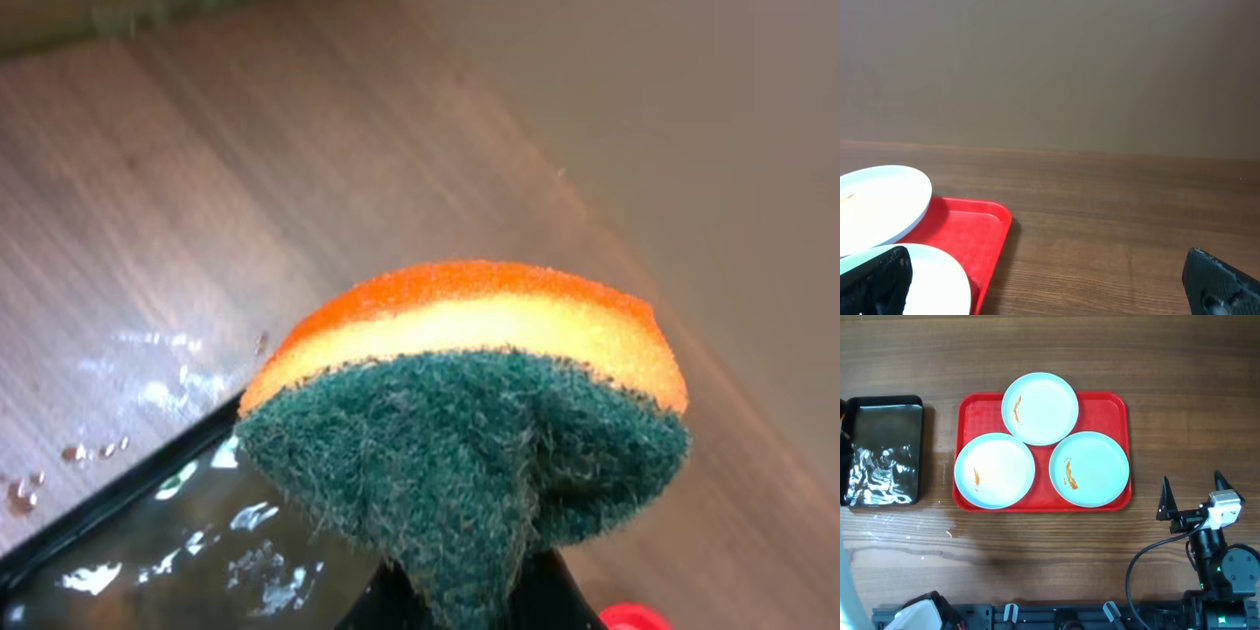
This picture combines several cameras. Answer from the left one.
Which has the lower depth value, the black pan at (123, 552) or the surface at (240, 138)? black pan at (123, 552)
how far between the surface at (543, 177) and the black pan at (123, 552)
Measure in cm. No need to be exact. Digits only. 45
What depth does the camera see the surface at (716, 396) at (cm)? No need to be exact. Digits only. 51
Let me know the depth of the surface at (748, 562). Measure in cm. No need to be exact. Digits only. 45
